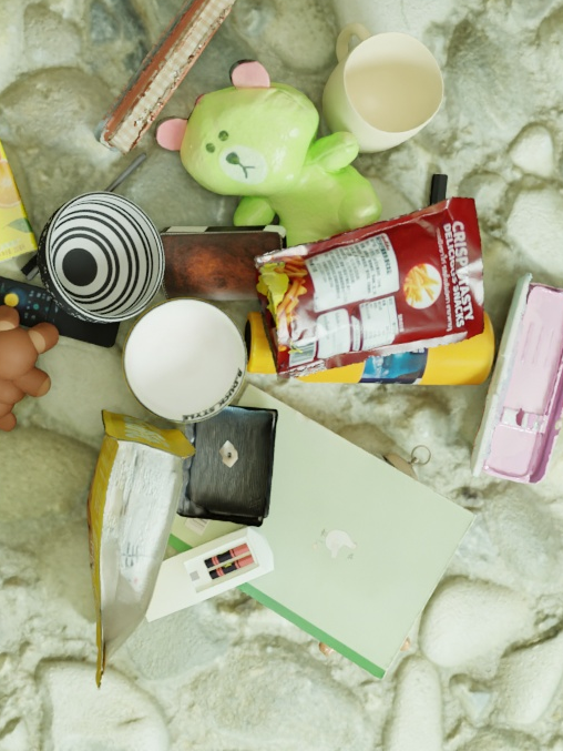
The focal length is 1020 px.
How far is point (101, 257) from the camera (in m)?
0.921
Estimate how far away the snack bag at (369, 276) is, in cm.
91.8
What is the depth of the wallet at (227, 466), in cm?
99.1
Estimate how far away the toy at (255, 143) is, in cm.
95.7
